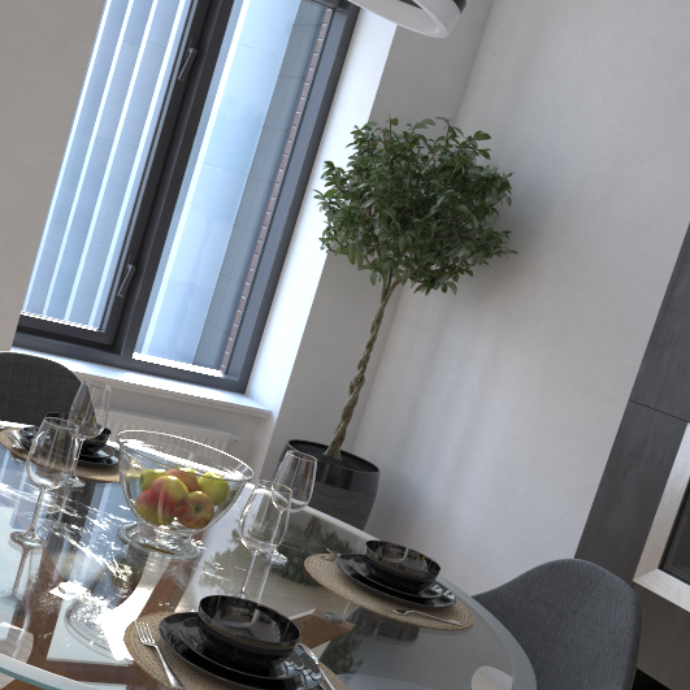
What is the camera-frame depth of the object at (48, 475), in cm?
202.6
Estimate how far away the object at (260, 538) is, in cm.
201.8
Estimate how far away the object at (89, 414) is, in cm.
248.2
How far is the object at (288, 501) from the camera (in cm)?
235.8
